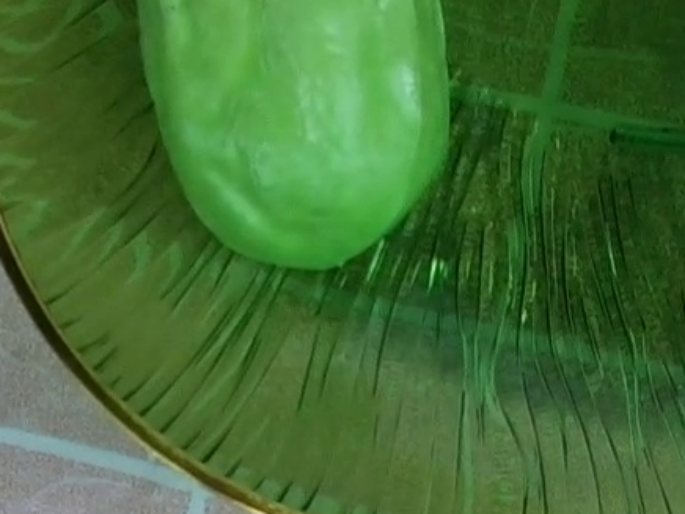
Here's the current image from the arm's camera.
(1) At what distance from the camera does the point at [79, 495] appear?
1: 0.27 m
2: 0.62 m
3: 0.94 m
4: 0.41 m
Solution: 1: 0.27 m
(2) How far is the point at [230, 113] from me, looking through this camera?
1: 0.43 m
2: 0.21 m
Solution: 2: 0.21 m
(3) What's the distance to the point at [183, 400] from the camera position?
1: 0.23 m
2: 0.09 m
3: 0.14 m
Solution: 1: 0.23 m
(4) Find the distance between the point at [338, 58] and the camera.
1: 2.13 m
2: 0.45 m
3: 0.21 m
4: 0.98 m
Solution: 3: 0.21 m
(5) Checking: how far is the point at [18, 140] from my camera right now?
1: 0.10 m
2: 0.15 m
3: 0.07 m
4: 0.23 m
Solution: 4: 0.23 m
